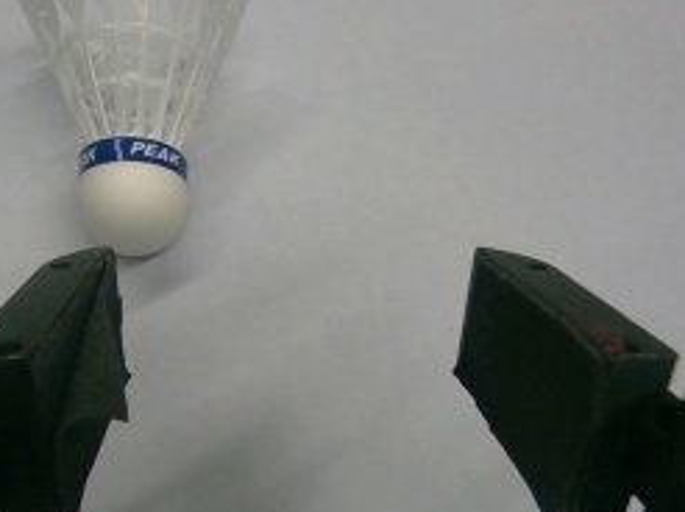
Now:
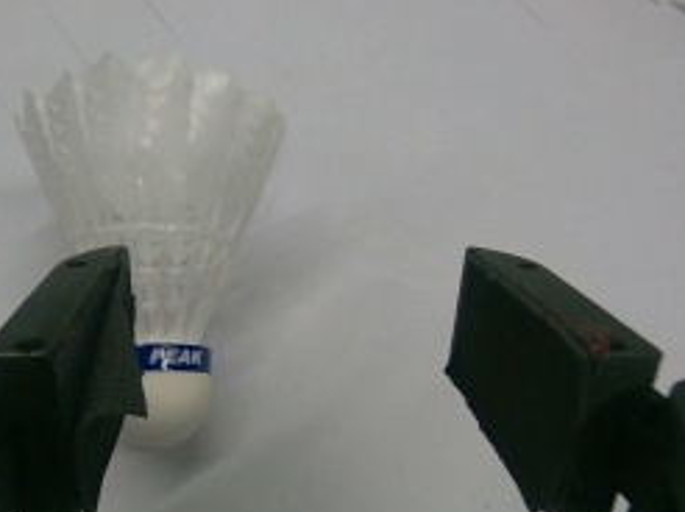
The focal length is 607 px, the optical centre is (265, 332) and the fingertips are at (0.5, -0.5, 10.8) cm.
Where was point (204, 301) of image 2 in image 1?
[181, 118]
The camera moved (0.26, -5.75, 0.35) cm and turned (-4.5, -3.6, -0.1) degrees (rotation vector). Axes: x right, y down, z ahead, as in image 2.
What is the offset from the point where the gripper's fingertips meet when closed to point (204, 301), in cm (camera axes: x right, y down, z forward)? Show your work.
In image 1: (181, 118)
Lens distortion: small
Without the rotation = (181, 118) rotated by (4.5, 3.6, 0.1) degrees = (218, 64)
Shift in y = 64 - 301 = -237 px
Pixels from centre = 64 - 332 = -268 px
Depth = (focal length × move down - pixels from centre × move ahead) / shift = (607 × (-5.75) - (-268) × 0.35) / (-237) = (-3490.25 - (-93.8)) / (-237) = -3396.45 / (-237) = 14.3 cm
Right of the camera = (x - centre x) × depth / focal length = (204 - 265) × 14.3 / 607 = -1.4 cm
Down from the camera = (y - centre y) × depth / focal length = (301 - 332) × 14.3 / 607 = -0.7 cm
Offset = (right, down, depth) - fingertips = (-1.4, -0.7, 14.3) - (0.5, -0.5, 10.8) = (-1.9, -0.2, 3.5) cm
Between the fingers? no
